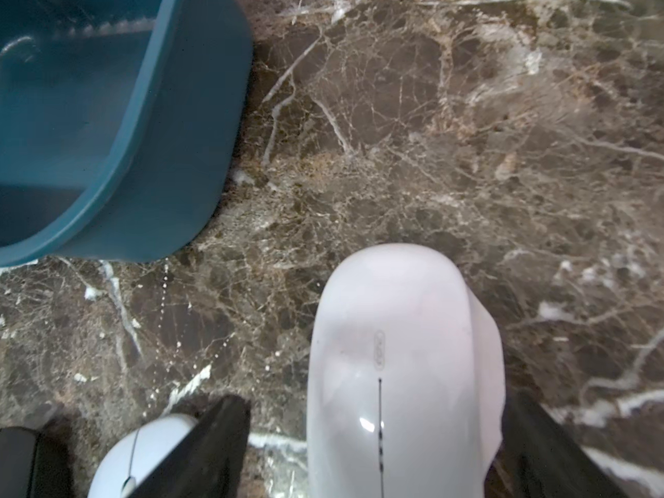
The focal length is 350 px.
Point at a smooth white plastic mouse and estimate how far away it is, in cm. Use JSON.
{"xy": [406, 363], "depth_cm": 10.7}
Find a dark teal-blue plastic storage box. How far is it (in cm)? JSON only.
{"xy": [66, 45], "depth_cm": 24.1}
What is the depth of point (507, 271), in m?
0.136
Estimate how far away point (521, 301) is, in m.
0.132
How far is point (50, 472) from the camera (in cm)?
15.2
